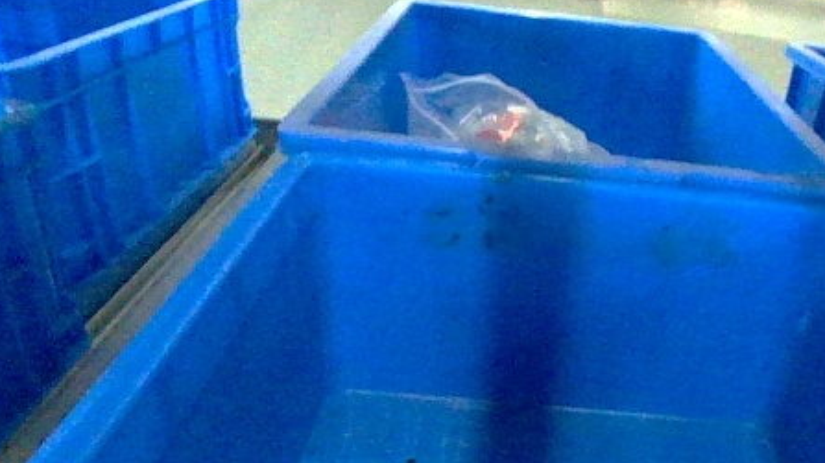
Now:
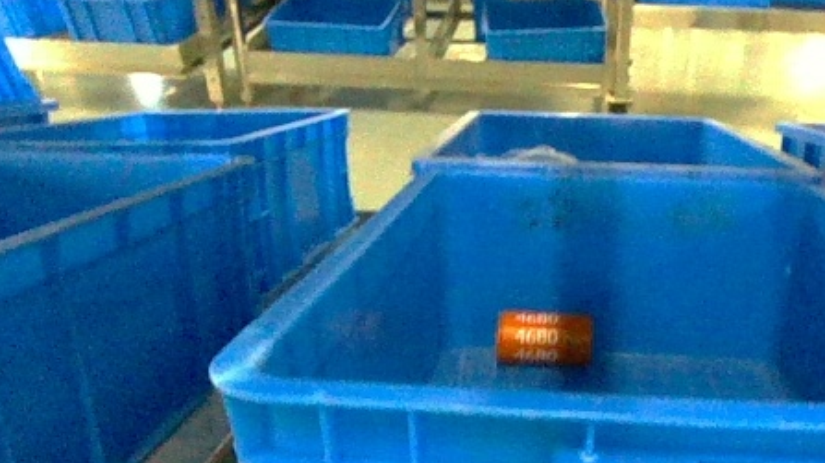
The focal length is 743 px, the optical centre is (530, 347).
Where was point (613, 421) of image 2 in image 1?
out of view
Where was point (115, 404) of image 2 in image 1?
out of view
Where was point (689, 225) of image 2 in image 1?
[674, 254]
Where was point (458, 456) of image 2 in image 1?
out of view
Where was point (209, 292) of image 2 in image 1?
out of view
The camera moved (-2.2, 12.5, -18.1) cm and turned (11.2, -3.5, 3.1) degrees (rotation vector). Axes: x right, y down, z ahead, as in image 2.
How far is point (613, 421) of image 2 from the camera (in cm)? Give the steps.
Same point in image 1: out of view, so can't triangulate
Depth ≈ 21.0 cm
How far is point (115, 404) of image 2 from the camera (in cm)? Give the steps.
Same point in image 1: out of view, so can't triangulate
Depth ≈ 45.1 cm
